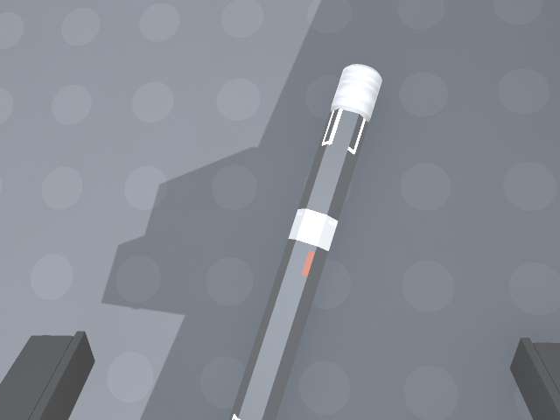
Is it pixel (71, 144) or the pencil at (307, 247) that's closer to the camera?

the pencil at (307, 247)

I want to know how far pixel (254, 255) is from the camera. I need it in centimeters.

~12.8 centimetres

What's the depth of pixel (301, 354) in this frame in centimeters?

~12.2 centimetres

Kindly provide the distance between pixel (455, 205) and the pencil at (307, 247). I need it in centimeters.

~4.1 centimetres

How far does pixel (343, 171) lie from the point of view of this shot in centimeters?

~11.9 centimetres

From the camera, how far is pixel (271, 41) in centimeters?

~13.9 centimetres

